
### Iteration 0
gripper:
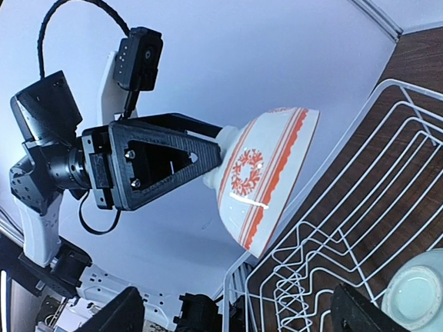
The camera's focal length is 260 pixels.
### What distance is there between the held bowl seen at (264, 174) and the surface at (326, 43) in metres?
About 0.52 m

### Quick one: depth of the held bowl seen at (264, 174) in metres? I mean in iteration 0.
About 0.14 m

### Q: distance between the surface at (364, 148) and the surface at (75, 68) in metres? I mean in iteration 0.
About 0.64 m


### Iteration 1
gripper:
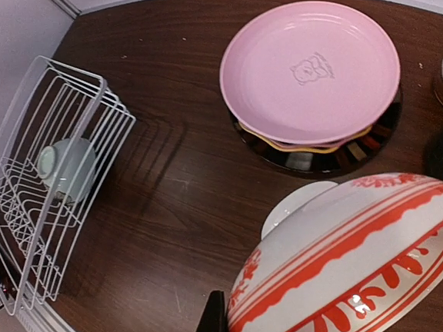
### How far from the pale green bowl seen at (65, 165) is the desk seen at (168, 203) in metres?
About 0.15 m

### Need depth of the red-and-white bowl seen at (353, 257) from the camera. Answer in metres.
About 0.05 m


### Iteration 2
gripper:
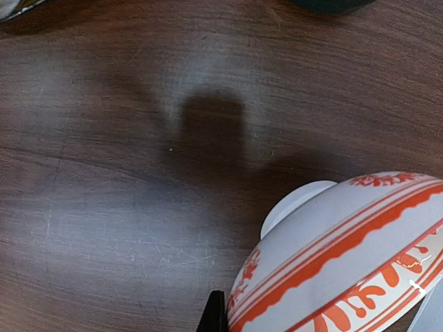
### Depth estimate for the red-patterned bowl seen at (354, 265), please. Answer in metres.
About 0.05 m

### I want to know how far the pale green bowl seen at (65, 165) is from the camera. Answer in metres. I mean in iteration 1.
About 0.29 m

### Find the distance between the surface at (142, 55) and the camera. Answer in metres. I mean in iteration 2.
About 0.13 m


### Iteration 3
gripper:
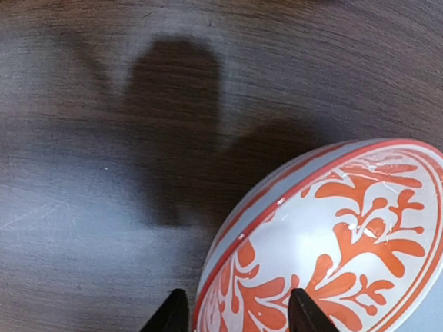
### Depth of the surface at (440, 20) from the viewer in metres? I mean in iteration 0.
About 0.34 m

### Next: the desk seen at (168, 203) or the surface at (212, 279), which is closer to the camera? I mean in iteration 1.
The surface at (212, 279)

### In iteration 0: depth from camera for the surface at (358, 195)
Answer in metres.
About 0.39 m

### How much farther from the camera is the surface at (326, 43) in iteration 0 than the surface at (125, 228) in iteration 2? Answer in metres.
0.36 m

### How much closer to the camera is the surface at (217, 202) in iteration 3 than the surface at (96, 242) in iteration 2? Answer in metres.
0.04 m

